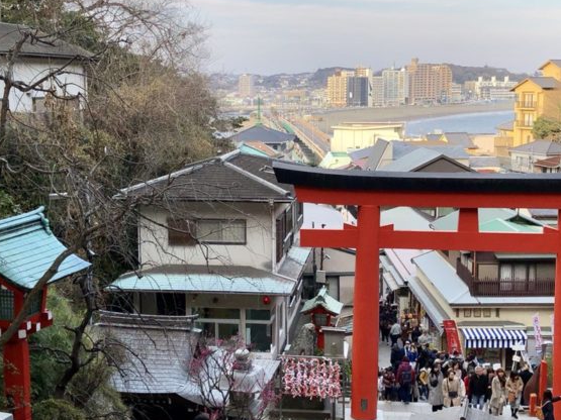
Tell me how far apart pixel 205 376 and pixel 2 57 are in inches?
352

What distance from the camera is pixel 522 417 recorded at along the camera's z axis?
56.7 feet

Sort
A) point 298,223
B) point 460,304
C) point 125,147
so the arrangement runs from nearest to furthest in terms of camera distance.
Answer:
point 125,147 < point 460,304 < point 298,223

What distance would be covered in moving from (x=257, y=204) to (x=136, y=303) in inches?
189

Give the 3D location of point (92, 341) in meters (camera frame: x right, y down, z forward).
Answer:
(-3.91, 2.73, 15.03)

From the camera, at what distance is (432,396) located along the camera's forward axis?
1755 cm

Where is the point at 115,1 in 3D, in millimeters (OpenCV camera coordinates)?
(-5083, -6431, 22129)

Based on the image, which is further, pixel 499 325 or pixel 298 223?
pixel 298 223

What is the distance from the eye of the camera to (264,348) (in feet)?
75.2

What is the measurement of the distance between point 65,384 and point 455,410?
20.2ft

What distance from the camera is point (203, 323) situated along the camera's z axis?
908 inches

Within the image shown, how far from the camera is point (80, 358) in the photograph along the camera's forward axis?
44.5 feet

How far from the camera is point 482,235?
1642 cm

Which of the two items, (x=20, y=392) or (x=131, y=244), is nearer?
(x=20, y=392)

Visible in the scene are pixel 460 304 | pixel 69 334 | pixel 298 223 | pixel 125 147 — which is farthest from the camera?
pixel 298 223

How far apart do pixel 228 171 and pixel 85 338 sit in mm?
9089

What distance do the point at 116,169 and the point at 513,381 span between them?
442 inches

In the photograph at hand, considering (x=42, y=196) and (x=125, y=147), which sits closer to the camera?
(x=42, y=196)

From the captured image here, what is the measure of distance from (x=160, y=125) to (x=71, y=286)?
6.68 m

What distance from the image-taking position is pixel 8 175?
17.6m

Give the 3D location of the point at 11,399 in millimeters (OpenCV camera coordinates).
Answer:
(-3516, 2474, 9453)

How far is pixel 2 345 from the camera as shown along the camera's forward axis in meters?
8.71

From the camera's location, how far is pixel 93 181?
31.1ft
